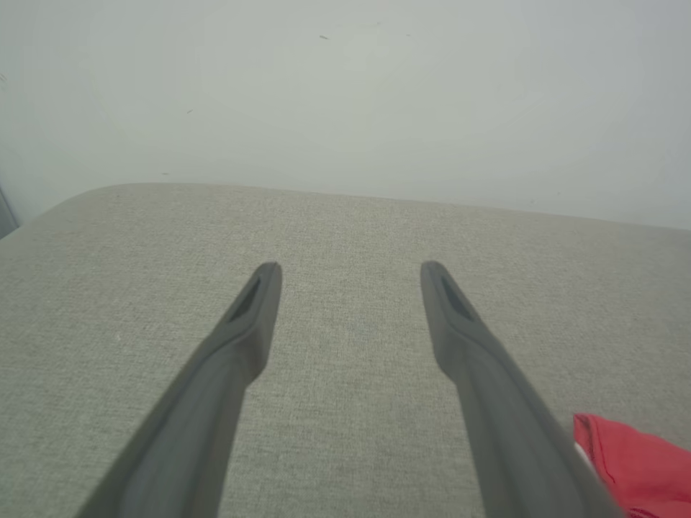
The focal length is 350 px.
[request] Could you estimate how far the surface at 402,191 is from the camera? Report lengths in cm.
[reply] 60.2cm.
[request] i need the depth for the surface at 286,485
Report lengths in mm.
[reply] 169mm.
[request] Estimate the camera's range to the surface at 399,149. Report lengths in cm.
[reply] 56.4cm.
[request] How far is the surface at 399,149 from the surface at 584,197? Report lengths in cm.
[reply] 33.4cm.
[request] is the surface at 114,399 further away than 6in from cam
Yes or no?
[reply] Yes.
